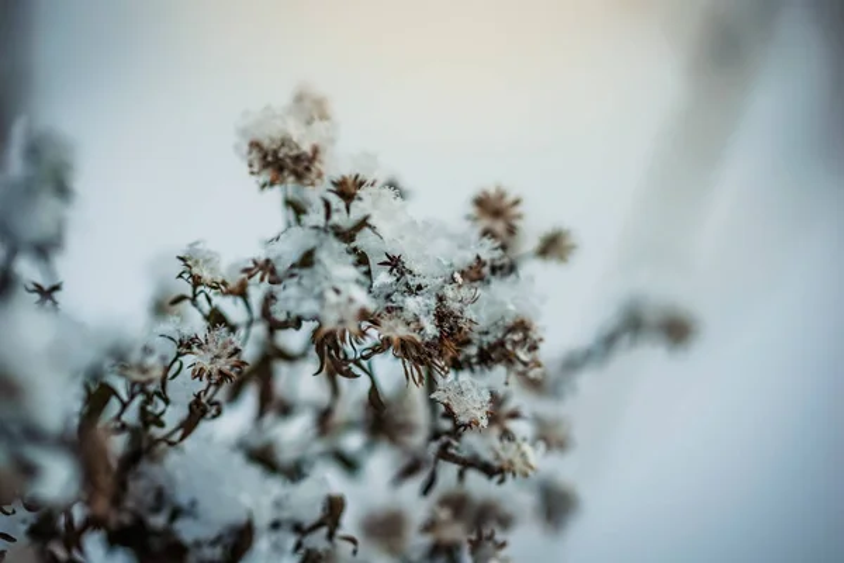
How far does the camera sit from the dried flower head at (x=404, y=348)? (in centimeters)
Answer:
23.9 cm.
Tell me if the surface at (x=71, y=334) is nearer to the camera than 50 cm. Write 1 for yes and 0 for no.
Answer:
1
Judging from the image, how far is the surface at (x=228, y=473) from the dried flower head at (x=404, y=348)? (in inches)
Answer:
2.6 in.
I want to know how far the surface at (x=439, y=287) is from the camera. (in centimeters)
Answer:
24.3 cm.
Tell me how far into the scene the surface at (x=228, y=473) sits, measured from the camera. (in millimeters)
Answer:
276 mm.
